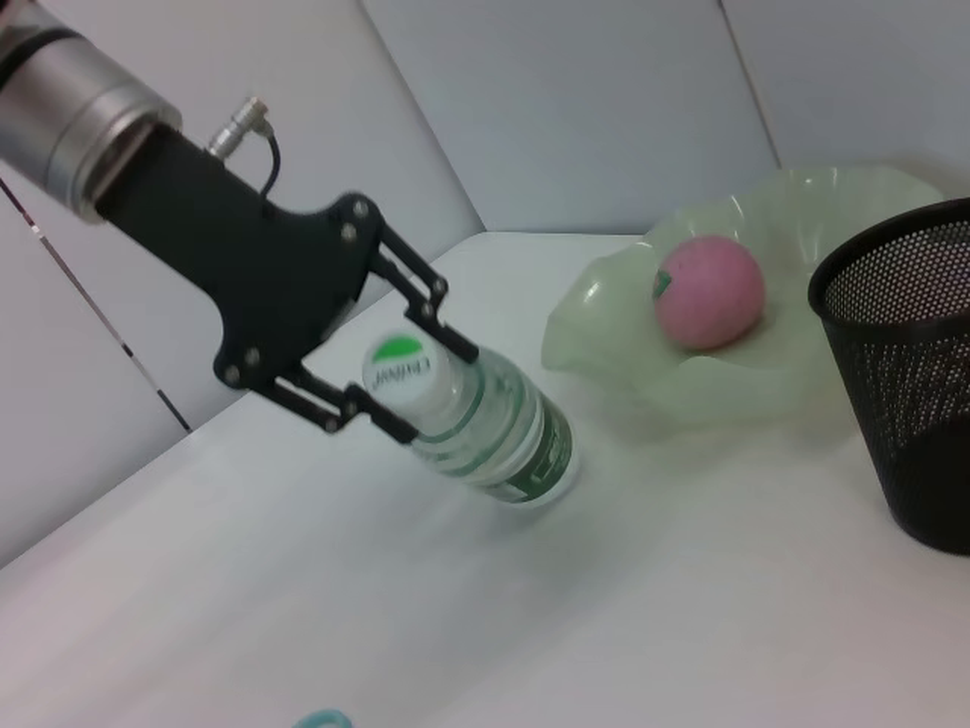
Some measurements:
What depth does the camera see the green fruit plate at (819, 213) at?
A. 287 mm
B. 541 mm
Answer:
B
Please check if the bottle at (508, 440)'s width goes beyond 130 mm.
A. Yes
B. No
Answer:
B
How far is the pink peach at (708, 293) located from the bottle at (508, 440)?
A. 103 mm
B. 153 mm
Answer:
B
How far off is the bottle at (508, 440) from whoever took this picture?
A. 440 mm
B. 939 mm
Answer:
A
